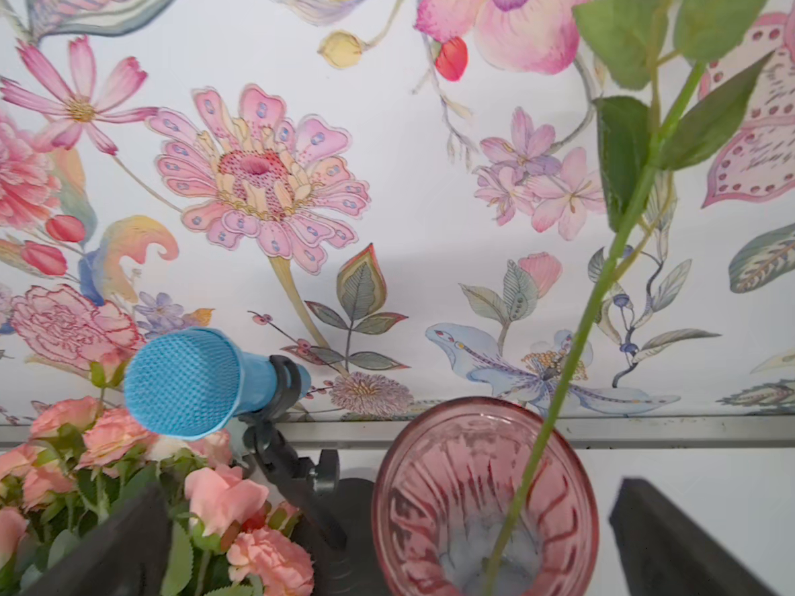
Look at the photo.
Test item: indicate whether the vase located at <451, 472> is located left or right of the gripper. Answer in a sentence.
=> With the gripper as reference, the vase located at <451, 472> sits to the right.
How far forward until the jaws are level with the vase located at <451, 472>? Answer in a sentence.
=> The approach-axis offset between the TCP and the vase located at <451, 472> is 10.1 cm.
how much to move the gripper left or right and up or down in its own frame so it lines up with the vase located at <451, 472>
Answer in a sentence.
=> Aligning the claw with the vase located at <451, 472> in the tool frame takes 3.1 cm right and 10.7 cm down.
